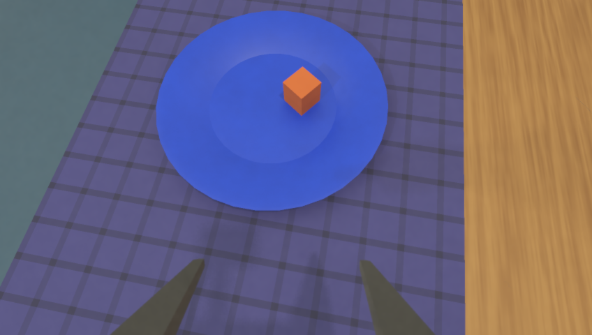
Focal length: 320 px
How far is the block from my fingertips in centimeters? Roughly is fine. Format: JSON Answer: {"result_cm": 17}
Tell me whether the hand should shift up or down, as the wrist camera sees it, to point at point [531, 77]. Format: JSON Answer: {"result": "up"}
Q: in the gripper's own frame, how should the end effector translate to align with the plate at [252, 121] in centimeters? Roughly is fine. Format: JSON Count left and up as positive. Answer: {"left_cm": 4, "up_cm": 4}
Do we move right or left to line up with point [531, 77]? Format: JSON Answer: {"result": "right"}
